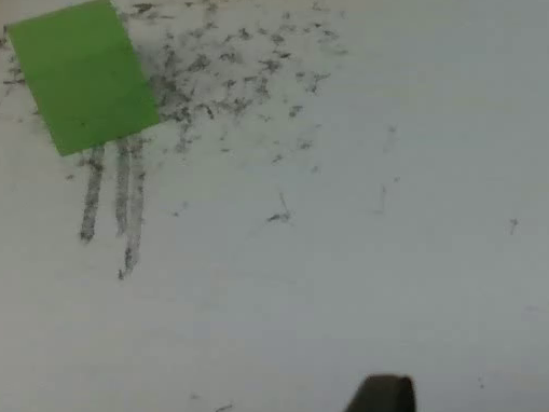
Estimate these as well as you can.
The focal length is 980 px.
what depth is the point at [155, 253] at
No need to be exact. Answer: The point at [155, 253] sits about 11 inches away.
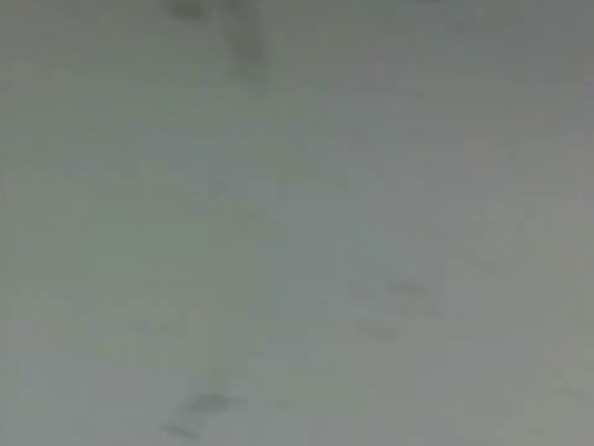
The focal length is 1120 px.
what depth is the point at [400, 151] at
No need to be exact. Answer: The point at [400, 151] sits about 11 inches away.
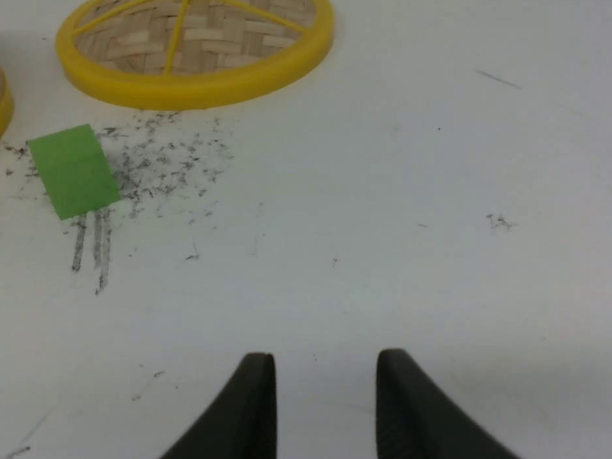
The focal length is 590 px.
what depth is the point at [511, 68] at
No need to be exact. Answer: The point at [511, 68] sits about 16 inches away.
